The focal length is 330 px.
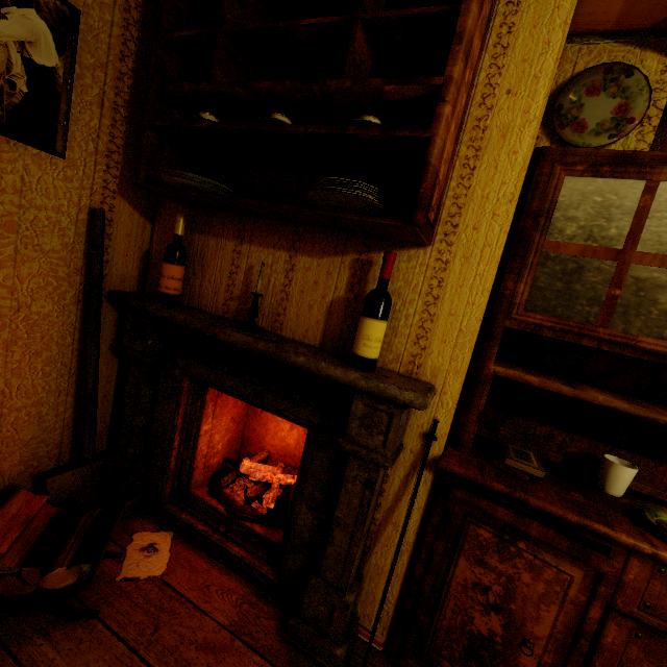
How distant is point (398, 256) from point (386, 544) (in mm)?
1247

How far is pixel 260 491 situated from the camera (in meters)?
2.00

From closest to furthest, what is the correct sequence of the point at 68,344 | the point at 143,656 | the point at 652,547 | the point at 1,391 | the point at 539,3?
the point at 652,547
the point at 539,3
the point at 143,656
the point at 1,391
the point at 68,344

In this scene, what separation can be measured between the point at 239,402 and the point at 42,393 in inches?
39.8

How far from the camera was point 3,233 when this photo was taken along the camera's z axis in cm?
137

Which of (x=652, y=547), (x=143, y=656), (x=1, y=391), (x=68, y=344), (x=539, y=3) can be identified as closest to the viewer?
(x=652, y=547)

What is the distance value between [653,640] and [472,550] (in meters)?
0.57

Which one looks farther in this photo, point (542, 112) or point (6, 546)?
point (6, 546)

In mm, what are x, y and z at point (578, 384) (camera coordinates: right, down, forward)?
(1072, 221, 1456)

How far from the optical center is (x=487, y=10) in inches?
44.2

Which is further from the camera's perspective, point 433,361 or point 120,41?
point 120,41

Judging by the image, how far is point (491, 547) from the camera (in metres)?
1.24

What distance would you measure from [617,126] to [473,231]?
970mm

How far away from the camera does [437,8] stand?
102cm

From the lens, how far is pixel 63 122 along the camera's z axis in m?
1.43

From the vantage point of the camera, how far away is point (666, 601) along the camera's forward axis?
108cm

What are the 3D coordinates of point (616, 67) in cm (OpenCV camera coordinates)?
(127, -119, 150)

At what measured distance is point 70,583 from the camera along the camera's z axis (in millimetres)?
1350

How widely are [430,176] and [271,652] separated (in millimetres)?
1934

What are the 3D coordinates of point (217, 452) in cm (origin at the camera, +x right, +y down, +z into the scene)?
(-75, 77, 216)

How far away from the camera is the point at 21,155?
135 centimetres

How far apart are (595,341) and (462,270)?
1.78 feet

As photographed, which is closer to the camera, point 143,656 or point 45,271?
point 143,656
